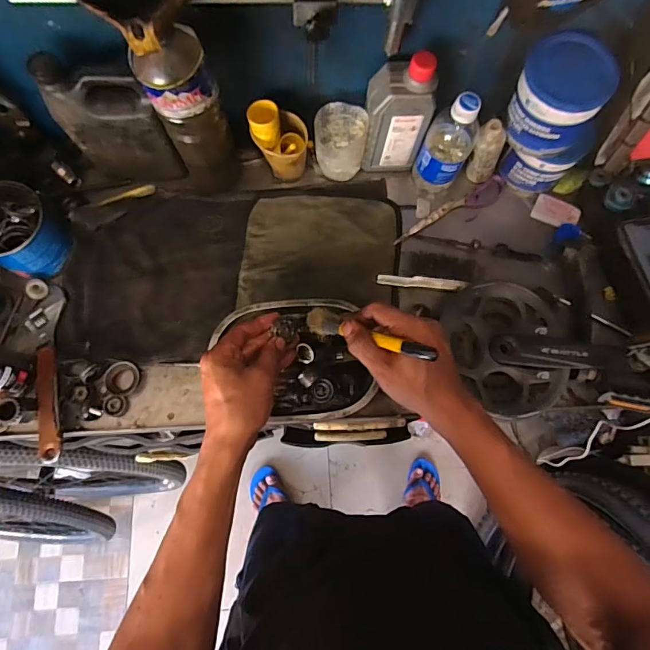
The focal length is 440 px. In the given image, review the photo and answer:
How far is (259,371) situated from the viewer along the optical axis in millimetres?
418

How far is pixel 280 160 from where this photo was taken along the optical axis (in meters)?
0.60

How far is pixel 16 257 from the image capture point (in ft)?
1.80

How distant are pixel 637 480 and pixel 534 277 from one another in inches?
28.85

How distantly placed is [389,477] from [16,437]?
1.02m

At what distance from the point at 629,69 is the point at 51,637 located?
1789mm

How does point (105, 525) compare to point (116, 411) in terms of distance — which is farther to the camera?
point (105, 525)

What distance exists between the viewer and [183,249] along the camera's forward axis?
0.63m

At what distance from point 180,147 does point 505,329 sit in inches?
18.90

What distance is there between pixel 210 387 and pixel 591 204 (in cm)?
58.7

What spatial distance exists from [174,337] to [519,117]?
52.6 centimetres

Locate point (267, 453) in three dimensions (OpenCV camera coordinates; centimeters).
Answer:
(-17.7, 39.6, 134.6)

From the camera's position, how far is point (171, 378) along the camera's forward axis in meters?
0.58

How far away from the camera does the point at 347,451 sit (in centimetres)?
136.7

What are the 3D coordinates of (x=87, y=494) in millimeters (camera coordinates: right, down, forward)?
(-709, 508, 1307)

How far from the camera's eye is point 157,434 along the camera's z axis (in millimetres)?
614

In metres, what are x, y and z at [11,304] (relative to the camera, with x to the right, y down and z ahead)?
(-0.437, -0.029, 0.610)

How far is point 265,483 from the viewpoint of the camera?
4.335ft

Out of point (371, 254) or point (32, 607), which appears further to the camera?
point (32, 607)

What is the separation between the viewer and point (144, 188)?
0.64 m

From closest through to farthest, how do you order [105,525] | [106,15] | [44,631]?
[106,15]
[105,525]
[44,631]

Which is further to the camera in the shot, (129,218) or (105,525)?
(105,525)

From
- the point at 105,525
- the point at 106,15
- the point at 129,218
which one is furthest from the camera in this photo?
the point at 105,525
